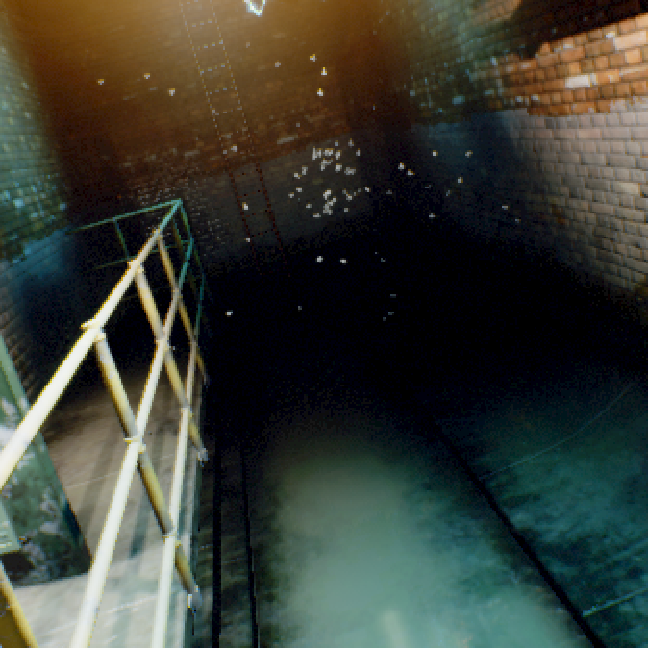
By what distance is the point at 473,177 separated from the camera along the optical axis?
6.56m

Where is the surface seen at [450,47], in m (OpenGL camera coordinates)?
(1.28, 2.83, -6.02)

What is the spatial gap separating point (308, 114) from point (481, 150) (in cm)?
389

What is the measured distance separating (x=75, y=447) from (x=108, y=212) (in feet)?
17.6

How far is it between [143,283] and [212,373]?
3.59 meters

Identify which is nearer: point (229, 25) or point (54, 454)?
point (54, 454)

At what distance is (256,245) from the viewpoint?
31.8 ft

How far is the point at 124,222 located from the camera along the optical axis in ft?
30.0

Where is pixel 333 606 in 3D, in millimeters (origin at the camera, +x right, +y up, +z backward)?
(51, -1655, -3846)

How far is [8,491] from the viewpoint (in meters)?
2.91

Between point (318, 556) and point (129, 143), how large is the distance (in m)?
6.92

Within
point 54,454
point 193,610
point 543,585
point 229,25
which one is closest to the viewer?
point 193,610

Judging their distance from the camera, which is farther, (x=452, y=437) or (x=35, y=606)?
(x=452, y=437)

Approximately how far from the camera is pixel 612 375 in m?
4.56

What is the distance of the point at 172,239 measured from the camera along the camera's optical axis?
945cm

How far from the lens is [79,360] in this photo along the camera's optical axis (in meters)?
2.07

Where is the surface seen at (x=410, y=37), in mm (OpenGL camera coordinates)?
(1020, 3422, -7018)

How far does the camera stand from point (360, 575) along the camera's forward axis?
4.02 meters

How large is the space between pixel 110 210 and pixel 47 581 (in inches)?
270

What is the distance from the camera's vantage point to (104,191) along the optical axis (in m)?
8.90

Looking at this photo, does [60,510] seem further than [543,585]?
No

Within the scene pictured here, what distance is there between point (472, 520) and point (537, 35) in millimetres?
3440

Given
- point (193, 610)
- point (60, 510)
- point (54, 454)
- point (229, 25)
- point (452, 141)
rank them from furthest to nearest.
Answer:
point (229, 25)
point (452, 141)
point (54, 454)
point (60, 510)
point (193, 610)
